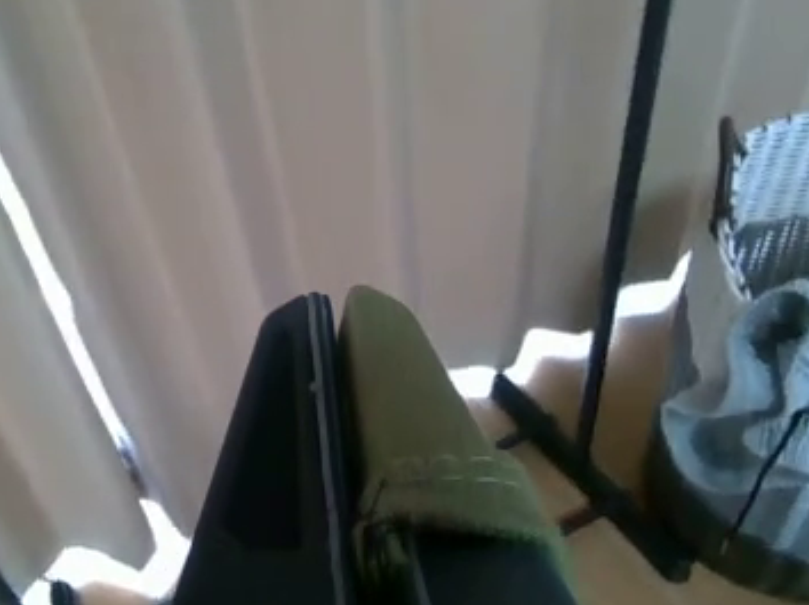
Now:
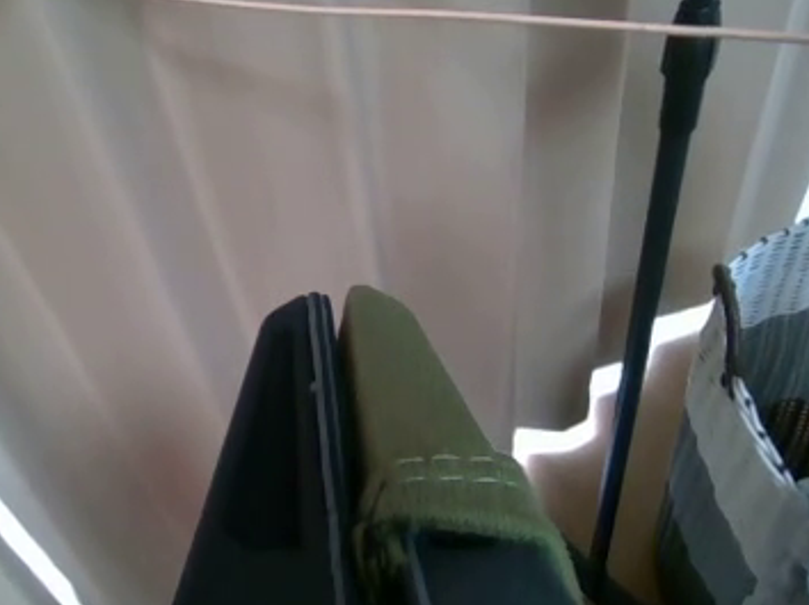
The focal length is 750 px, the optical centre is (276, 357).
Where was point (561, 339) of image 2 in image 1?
[582, 234]
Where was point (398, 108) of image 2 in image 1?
out of view
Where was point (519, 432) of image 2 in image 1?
[532, 333]
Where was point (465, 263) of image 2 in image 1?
[484, 103]
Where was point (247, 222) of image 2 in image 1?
out of view
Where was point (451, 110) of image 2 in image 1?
out of view
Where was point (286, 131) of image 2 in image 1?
out of view
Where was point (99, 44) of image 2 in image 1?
out of view
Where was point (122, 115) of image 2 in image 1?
out of view
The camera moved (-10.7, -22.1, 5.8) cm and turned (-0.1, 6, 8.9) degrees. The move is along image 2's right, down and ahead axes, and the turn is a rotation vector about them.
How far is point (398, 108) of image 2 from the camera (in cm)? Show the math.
Same point in image 1: out of view, so can't triangulate
Estimated depth ≈ 66.1 cm
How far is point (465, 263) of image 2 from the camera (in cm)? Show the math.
Same point in image 1: (484, 103)
Lens distortion: small
Without the rotation = (484, 103) rotated by (0.1, -6, -8.9) degrees = (361, 84)
Parallax in y = 84 - 263 = -179 px
Pixels from centre = 84 - 357 = -273 px
Depth = (focal length × move down - pixels from centre × move ahead) / parallax = (750 × (-22.1) - (-273) × 5.8) / (-179) = (-16575 - (-1583.4)) / (-179) = -14991.6 / (-179) = 83.8 cm
